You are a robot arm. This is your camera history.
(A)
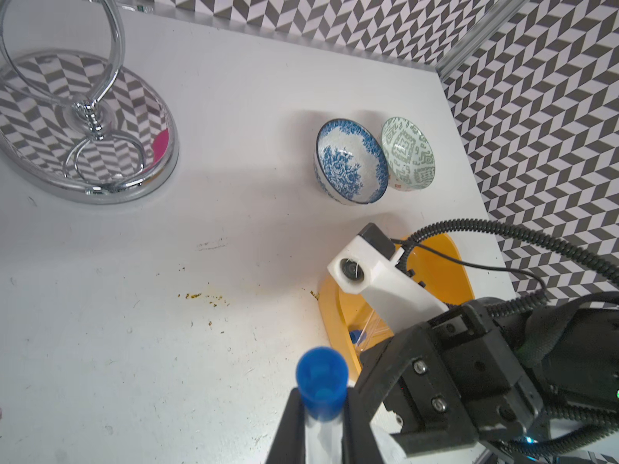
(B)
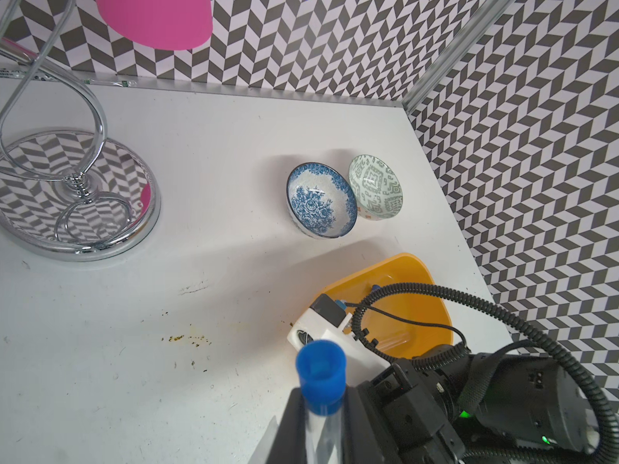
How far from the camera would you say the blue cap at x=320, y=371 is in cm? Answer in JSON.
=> {"value_cm": 7.9}
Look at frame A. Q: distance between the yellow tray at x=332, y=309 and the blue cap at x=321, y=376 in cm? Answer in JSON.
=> {"value_cm": 23.2}
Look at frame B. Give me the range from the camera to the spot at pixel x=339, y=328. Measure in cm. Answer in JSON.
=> {"value_cm": 22.2}
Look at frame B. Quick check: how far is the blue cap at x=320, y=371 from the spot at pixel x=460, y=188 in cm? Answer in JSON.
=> {"value_cm": 72.7}
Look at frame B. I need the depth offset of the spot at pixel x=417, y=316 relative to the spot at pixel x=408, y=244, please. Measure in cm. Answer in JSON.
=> {"value_cm": -9.8}
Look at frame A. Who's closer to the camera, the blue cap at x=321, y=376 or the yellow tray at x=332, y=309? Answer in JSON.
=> {"value": "blue cap"}
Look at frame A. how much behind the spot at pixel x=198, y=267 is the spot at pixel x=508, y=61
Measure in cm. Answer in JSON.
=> {"value_cm": 29.5}
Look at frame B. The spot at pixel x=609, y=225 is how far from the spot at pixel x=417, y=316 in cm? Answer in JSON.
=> {"value_cm": 39.8}
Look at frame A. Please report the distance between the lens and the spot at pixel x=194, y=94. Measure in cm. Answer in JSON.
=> {"value_cm": 34.7}
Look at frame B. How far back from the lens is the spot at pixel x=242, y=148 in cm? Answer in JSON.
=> {"value_cm": 44.0}
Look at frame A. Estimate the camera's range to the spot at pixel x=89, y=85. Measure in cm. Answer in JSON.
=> {"value_cm": 27.4}
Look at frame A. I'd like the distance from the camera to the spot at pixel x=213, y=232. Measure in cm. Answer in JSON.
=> {"value_cm": 30.9}
